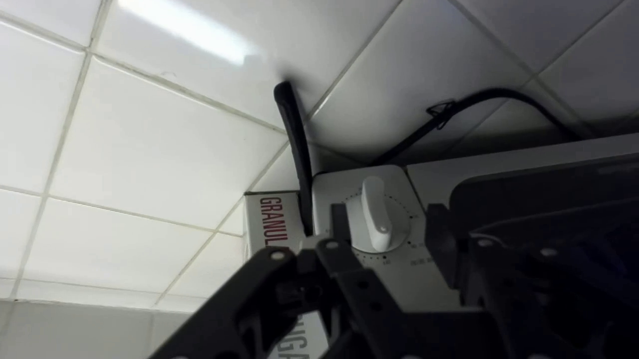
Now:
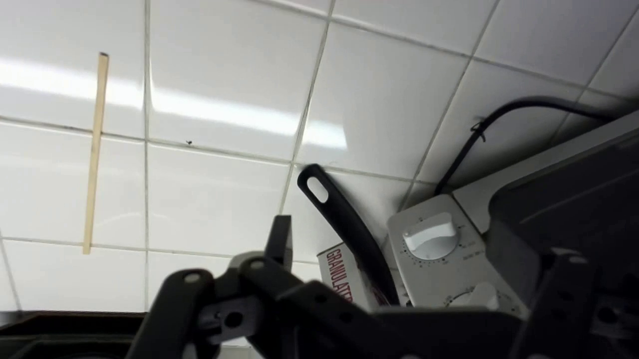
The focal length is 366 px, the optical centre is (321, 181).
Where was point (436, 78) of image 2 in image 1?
out of view
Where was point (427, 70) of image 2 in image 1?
out of view
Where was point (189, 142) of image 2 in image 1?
out of view
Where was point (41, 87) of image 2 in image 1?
out of view
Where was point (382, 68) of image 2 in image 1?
out of view
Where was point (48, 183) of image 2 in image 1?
out of view
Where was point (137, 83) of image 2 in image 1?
out of view
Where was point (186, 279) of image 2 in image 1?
on the gripper
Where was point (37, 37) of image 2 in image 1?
out of view
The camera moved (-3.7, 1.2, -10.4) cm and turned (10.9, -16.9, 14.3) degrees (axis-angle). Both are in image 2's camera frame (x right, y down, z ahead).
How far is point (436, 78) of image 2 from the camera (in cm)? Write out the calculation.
In image 1: out of view, so can't triangulate
Depth by eye ~ 28.1 cm
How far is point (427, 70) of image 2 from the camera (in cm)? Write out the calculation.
In image 1: out of view, so can't triangulate
Depth by eye ~ 27.7 cm
